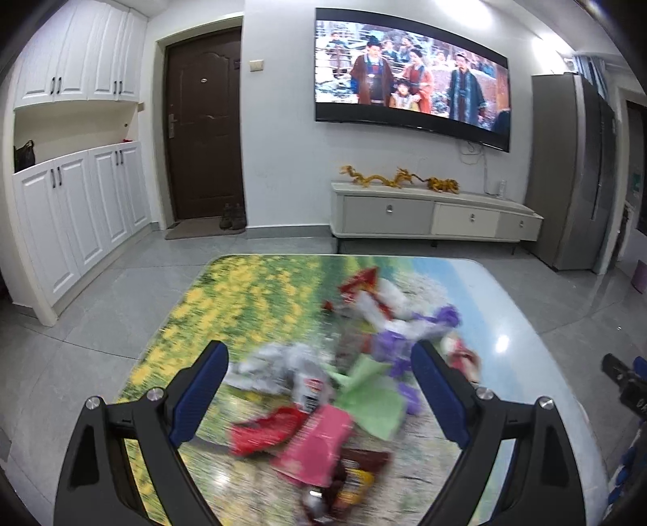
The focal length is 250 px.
The estimated depth of the green sheet located at [372, 397] from the camera is 8 inches.
The photo places the pink wrapper located at [319, 441] at a depth of 6 inches.
The depth of the surface at [174, 147] is 75 inches.
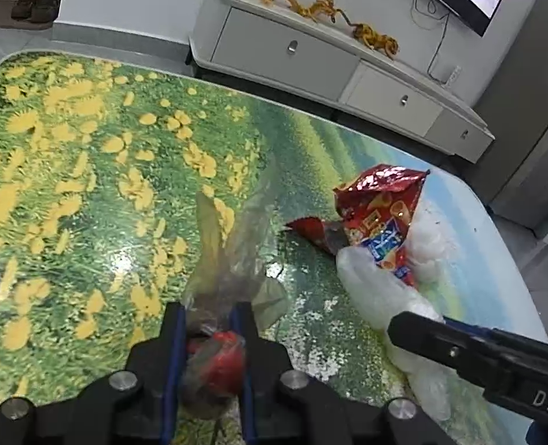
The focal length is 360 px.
The estimated depth of the surface at [318, 62] from the camera is 52 inches.
The photo places the surface at [139, 15] at a depth of 49 inches.
The depth of the surface at [49, 153] is 7 inches.
